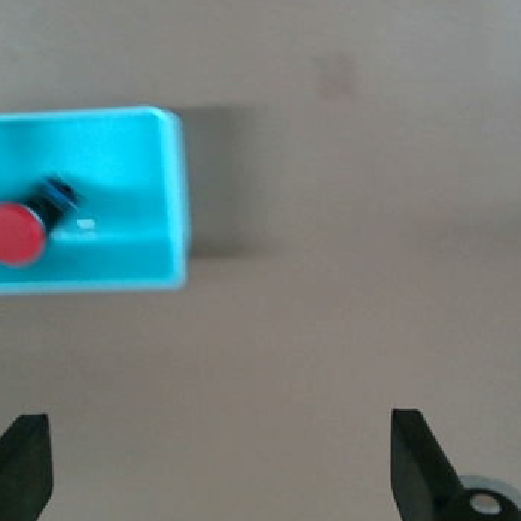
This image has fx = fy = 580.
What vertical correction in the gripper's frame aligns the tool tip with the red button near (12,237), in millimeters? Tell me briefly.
It's 29 mm up in the gripper's frame.
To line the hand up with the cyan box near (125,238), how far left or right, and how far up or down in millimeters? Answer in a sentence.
For the TCP to aim directly at the cyan box near (125,238), the required in-plane correction is 88 mm left and 17 mm up.
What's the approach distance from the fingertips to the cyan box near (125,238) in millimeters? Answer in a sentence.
The approach-axis offset between the TCP and the cyan box near (125,238) is 257 mm.
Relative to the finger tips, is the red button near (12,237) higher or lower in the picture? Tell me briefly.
The red button near (12,237) is higher in the picture.
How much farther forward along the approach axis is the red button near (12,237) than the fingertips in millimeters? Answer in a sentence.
Along the gripper's pointing direction, the red button near (12,237) lies ahead of the fingertips by 181 mm.
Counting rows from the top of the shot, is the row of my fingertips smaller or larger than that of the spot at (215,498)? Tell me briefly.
The row number is smaller for the fingertips.
